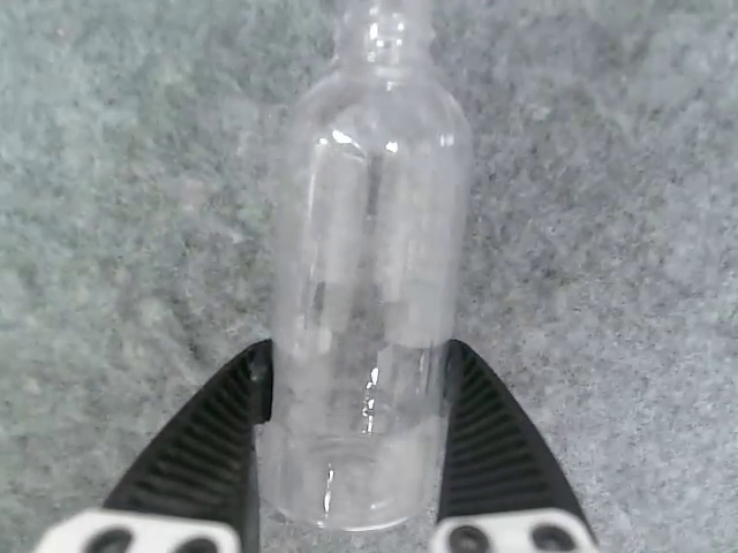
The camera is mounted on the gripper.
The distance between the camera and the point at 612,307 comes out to 16 cm.
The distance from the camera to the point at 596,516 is 18 cm.
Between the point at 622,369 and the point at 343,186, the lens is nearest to the point at 343,186.
